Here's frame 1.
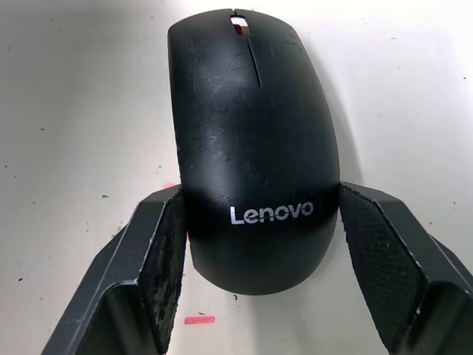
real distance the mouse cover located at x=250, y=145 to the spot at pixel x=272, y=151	0.8 cm
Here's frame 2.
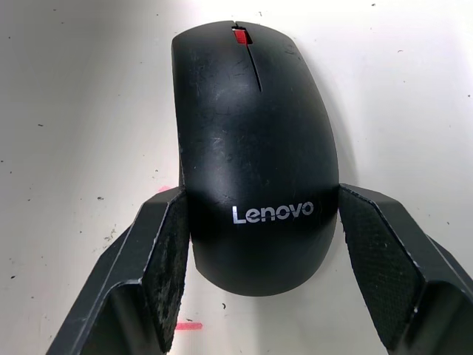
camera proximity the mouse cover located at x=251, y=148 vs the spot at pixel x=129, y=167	The mouse cover located at x=251, y=148
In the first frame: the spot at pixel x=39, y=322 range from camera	11.9 cm
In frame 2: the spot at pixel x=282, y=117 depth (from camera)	10.6 cm
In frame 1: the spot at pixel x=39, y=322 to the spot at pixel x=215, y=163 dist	9.9 cm
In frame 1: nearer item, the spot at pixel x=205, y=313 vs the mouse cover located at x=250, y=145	The mouse cover located at x=250, y=145
